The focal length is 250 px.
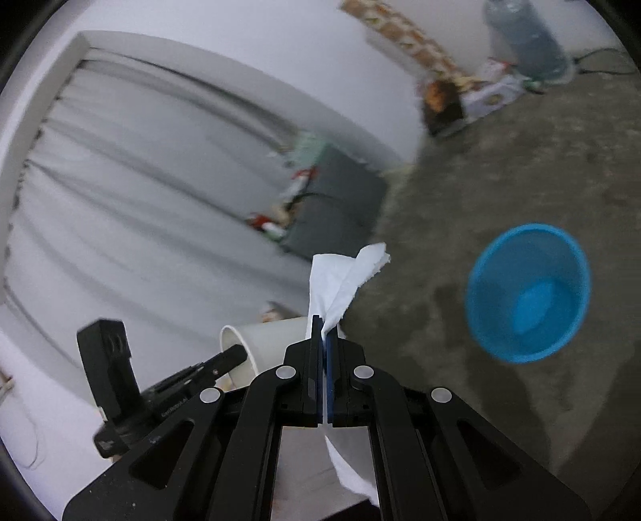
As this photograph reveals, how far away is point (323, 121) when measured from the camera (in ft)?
3.658

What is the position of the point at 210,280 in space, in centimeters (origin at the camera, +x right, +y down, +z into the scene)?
(-55.4, 8.6, 112.1)

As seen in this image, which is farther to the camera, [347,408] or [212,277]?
[212,277]

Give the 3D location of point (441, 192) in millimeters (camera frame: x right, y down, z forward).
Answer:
(489, -295, 918)

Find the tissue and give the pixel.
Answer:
(345, 281)

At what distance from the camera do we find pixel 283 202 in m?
1.276

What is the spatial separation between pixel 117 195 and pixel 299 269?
1061 millimetres

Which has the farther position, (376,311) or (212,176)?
(212,176)

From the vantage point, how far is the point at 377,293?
1045mm

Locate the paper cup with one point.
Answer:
[265,341]

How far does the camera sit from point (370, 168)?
130.6 cm

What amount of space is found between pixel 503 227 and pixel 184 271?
1.321m

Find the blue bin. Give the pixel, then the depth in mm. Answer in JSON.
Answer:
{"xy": [485, 281], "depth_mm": 421}

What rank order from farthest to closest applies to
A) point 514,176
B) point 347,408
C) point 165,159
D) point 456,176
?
point 165,159
point 456,176
point 514,176
point 347,408

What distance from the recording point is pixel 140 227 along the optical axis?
961 millimetres

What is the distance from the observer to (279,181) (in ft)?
4.373

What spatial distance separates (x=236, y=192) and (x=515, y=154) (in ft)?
4.295

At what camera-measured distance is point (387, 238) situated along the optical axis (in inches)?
45.19

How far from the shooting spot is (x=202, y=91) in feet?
3.449

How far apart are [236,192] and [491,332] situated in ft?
4.183
